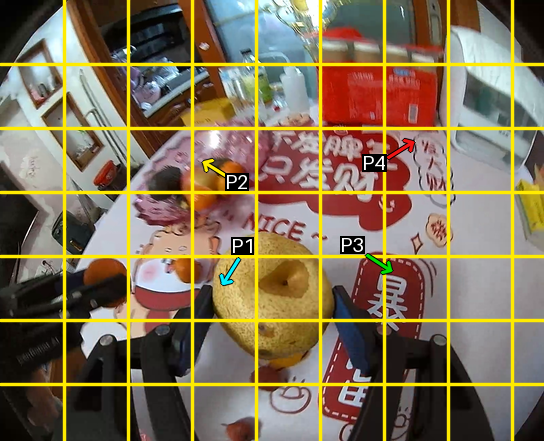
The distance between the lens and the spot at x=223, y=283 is 10 cm.
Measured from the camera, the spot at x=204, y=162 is 42 cm away.
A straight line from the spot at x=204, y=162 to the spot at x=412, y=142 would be 46 cm long.
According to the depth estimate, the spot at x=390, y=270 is 23 cm from the camera.
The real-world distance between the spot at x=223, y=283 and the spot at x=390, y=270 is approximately 21 cm.
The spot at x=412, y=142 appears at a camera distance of 34 cm.
